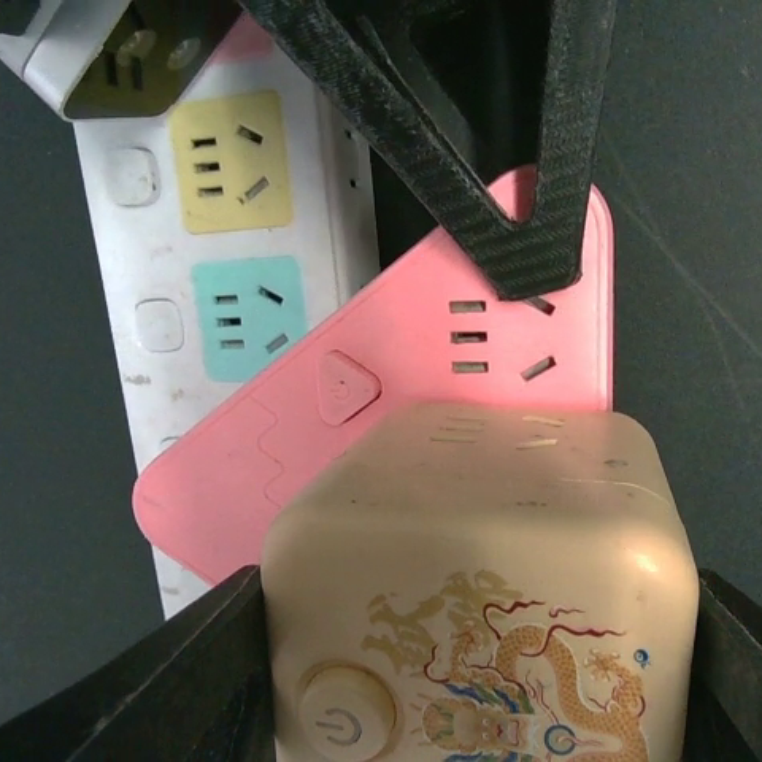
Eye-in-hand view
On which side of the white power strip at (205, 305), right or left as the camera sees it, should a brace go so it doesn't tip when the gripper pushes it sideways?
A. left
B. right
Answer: A
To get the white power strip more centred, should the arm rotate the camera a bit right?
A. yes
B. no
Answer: B
